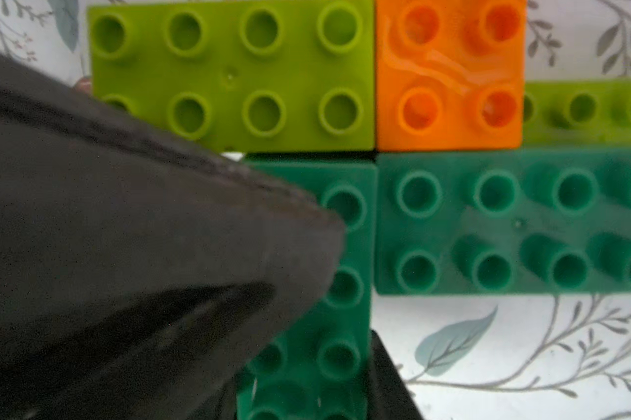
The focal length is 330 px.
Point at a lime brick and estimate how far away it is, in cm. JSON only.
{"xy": [247, 75], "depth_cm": 7.7}
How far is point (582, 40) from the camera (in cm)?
10.6
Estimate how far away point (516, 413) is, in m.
0.12
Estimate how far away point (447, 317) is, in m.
0.12
